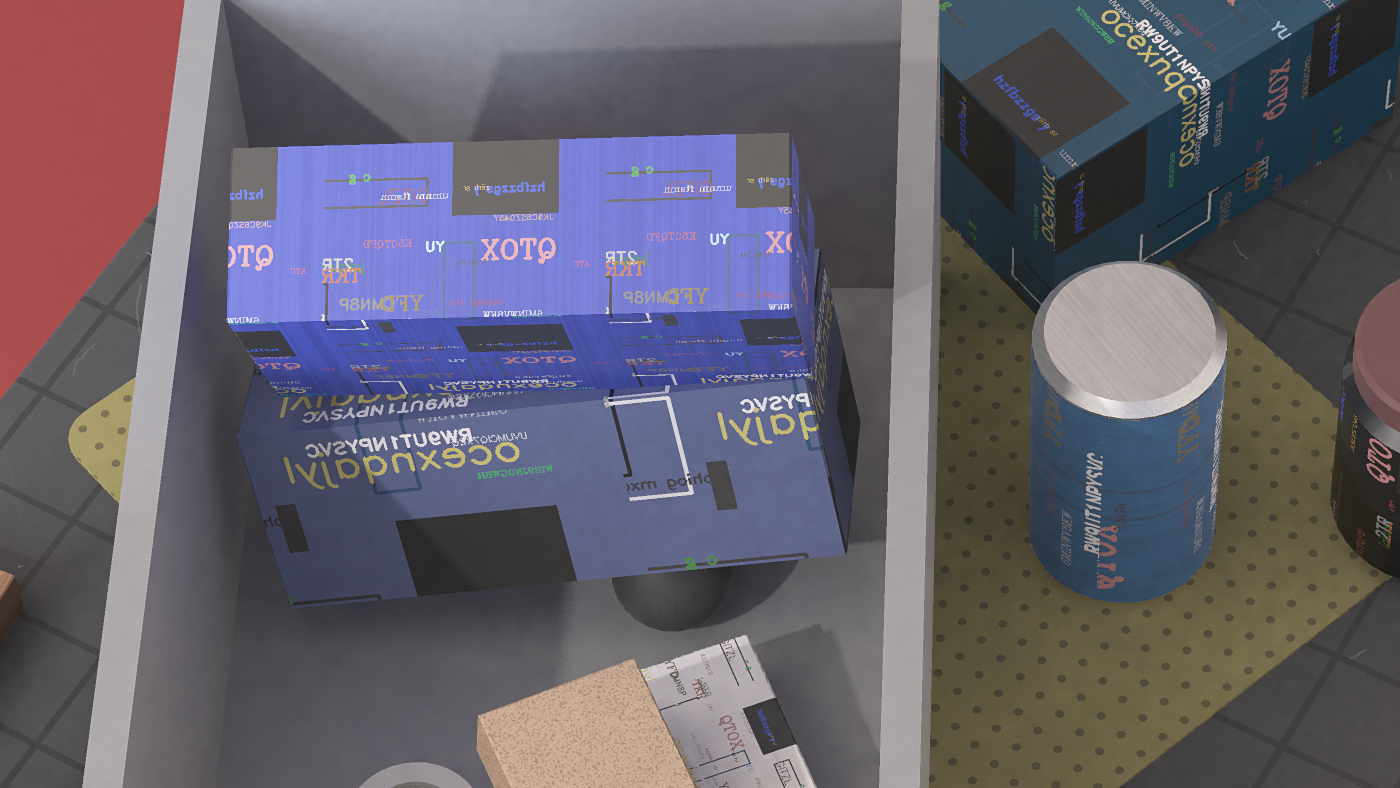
Operator: Tell me the distance from the viewpoint to the box at (522, 264). Measure in m.
Robot: 1.70 meters
Operator: What's the depth of the can at (1125, 430) in this frame in m?
Robot: 1.78 meters
Operator: Which is the closer of the two, the point at (21, 125) or the point at (631, 658)?
Robot: the point at (631, 658)
